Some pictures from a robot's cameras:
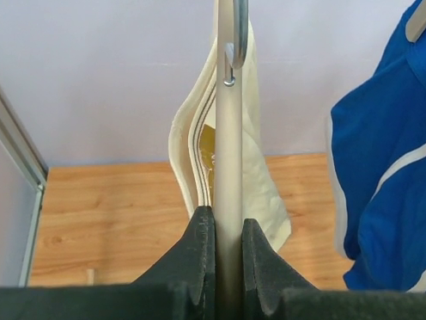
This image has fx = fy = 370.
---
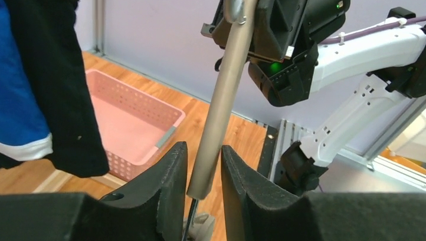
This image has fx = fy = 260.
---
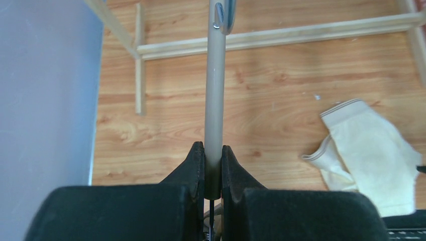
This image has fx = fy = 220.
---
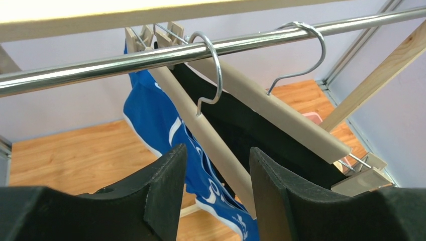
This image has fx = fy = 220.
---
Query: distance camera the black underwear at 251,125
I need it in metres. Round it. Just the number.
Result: 0.23
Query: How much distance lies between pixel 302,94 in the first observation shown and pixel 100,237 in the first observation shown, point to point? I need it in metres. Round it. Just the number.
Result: 0.42
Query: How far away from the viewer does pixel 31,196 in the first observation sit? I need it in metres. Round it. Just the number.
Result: 0.68
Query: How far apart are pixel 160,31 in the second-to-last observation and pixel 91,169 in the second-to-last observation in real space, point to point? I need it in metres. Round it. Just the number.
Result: 0.35
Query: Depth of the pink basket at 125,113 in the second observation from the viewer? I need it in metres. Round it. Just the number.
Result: 0.69
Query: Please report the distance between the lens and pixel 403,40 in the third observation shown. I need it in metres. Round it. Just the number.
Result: 0.46
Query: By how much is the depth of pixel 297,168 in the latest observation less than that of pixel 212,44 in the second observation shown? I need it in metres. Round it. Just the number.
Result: 0.60
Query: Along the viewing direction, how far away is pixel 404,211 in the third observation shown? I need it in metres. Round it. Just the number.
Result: 0.35
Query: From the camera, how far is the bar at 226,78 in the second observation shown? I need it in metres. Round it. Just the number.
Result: 0.13
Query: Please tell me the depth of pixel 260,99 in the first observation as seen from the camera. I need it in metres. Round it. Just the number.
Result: 0.62
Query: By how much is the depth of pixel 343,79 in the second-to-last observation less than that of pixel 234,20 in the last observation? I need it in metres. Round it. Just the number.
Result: 0.09
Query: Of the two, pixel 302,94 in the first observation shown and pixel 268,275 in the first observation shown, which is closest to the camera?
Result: pixel 268,275 in the first observation shown
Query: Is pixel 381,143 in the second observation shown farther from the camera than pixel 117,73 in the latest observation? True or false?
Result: true
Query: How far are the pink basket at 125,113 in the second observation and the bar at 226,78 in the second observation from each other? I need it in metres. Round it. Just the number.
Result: 0.61
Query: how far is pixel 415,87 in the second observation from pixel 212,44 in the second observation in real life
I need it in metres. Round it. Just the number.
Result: 0.56
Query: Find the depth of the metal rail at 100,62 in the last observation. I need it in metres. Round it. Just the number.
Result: 0.11
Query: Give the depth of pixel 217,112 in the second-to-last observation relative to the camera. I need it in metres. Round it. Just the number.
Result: 0.12
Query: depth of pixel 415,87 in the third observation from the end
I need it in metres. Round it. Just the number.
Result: 0.40
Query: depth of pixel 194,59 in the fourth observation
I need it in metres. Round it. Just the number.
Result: 0.12
